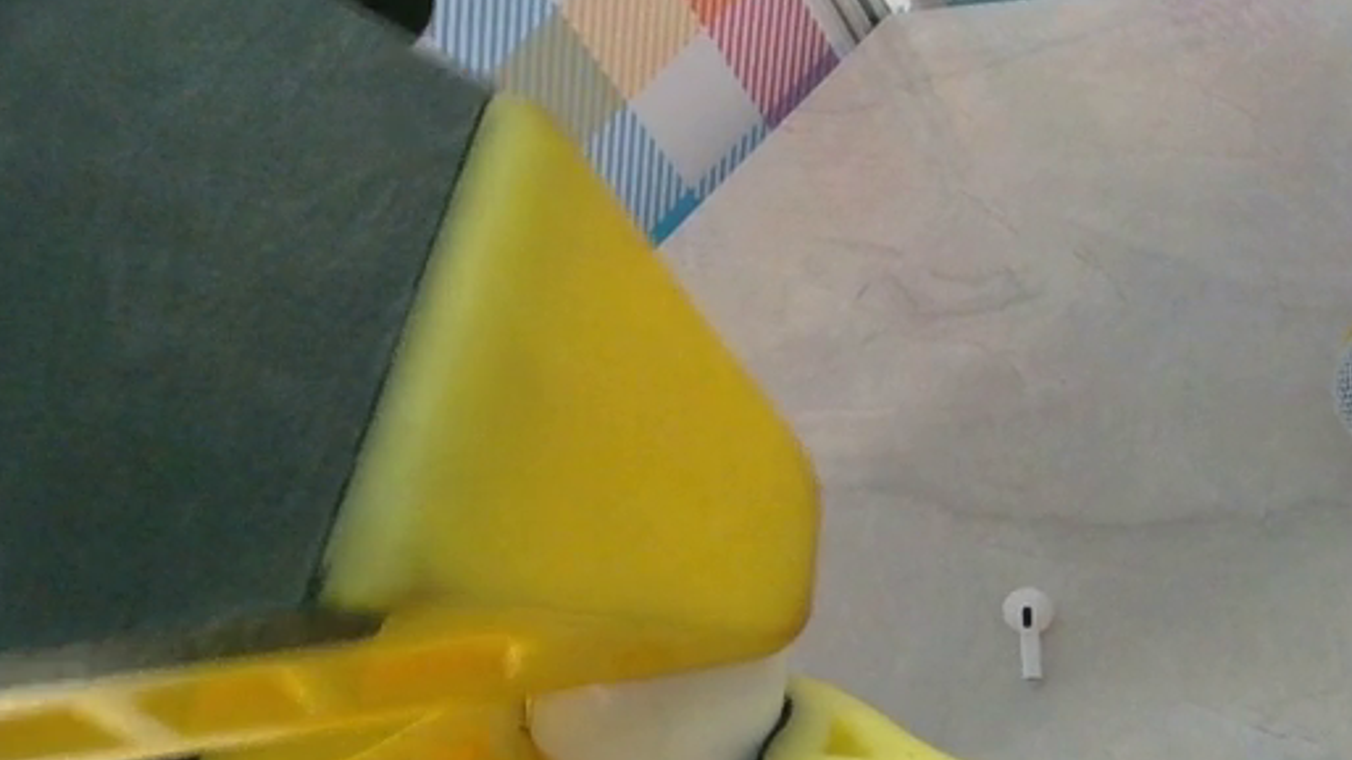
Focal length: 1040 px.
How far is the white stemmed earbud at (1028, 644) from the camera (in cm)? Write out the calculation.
Actual size ≈ 3.1 cm
Edge pixels: (1028, 587), (1028, 679)
Apparent size = 679 - 587 = 92 px
Distance from the camera = focal length * actual size / apparent size = 1040 * 3.1 / 92 = 35.0 cm
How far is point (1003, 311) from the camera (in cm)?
47.7
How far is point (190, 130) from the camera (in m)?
0.06
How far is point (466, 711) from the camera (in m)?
0.08
